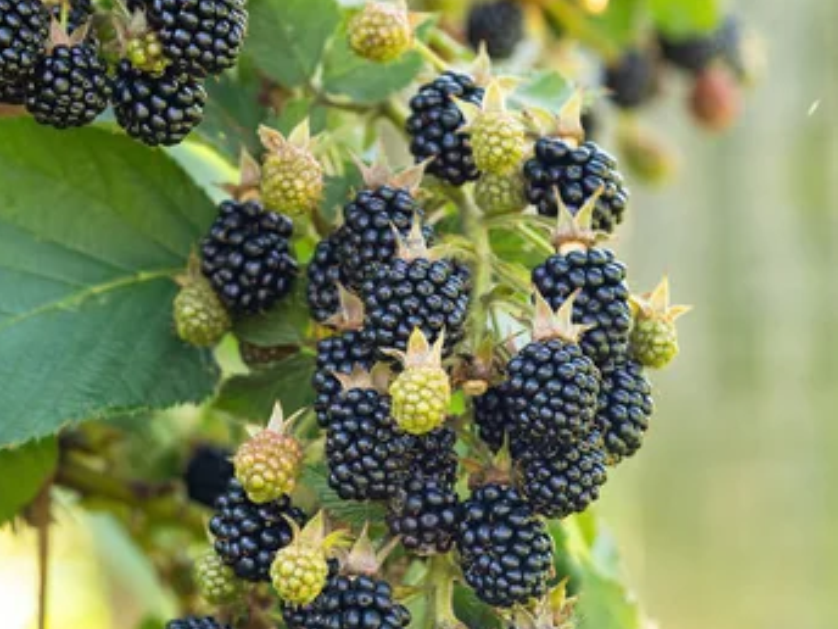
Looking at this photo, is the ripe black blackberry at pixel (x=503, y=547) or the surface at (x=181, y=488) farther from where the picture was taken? The surface at (x=181, y=488).
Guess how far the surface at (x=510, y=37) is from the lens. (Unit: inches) 36 inches.
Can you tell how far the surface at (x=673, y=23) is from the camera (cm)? 99 centimetres.
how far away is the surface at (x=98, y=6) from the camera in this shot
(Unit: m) 0.64 metres.
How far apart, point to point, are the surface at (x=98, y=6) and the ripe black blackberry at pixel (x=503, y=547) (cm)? 14 centimetres.
